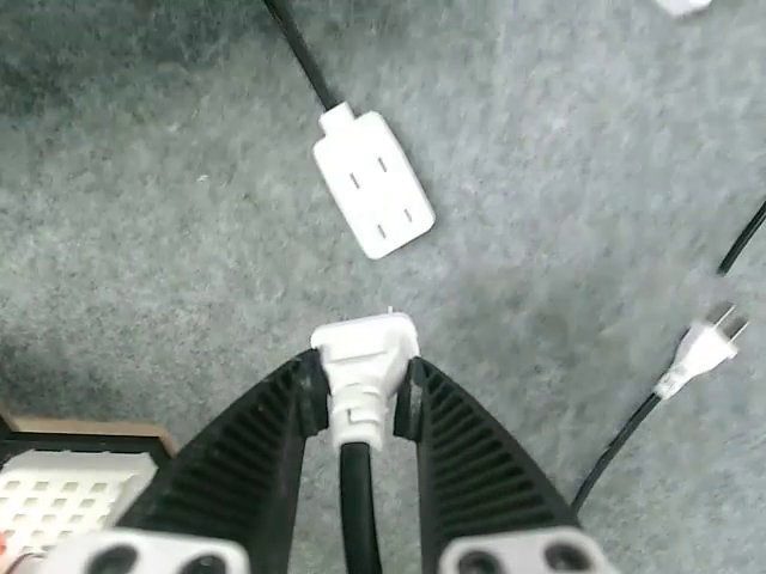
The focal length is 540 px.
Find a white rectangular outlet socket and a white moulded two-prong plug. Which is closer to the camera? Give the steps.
White rectangular outlet socket: pixel (372, 187), depth: about 21.7 cm
White moulded two-prong plug: pixel (363, 354), depth: about 13.1 cm
Depths: 13.1 < 21.7
Closer to the camera: white moulded two-prong plug
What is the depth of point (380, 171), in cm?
21.4
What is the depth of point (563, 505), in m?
0.084
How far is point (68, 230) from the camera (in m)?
0.209
